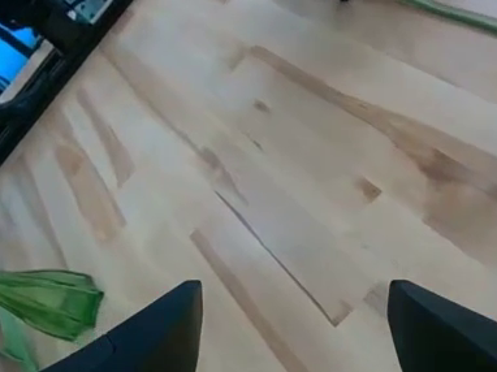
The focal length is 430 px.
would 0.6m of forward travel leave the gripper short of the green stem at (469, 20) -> no
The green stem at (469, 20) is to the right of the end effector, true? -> yes
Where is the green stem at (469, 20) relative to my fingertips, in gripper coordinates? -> right 0.136m, up 0.091m, forward 0.241m
